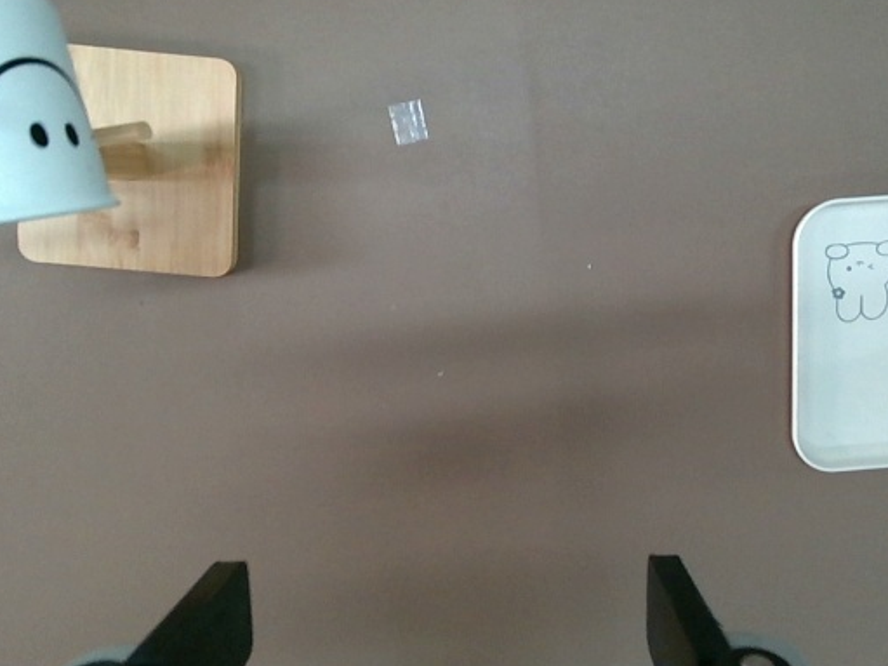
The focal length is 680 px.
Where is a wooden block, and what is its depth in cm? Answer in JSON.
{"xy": [174, 181], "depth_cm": 49.6}
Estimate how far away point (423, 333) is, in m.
0.529
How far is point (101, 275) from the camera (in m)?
0.518
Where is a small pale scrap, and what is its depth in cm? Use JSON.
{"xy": [407, 115], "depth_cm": 50.1}
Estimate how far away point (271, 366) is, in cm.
53.2
